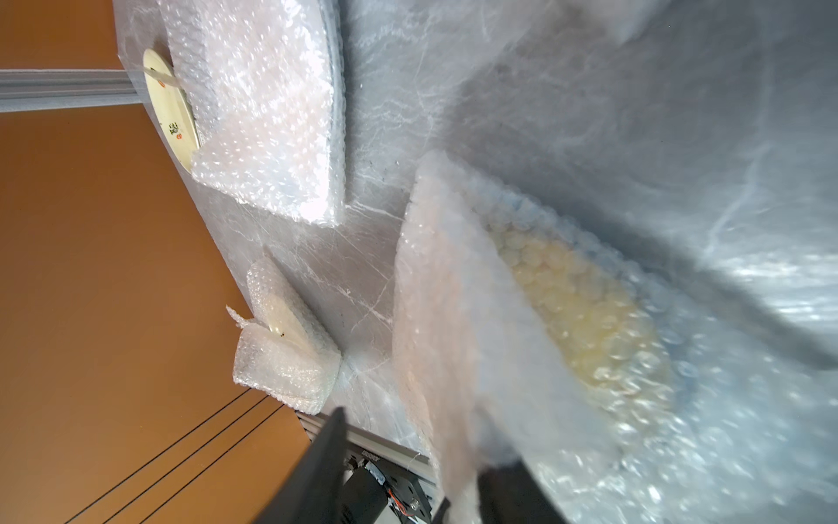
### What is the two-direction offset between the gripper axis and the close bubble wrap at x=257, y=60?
10.1 centimetres to the left; 10.9 centimetres up

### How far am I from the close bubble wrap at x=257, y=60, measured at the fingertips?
about 21.8 centimetres

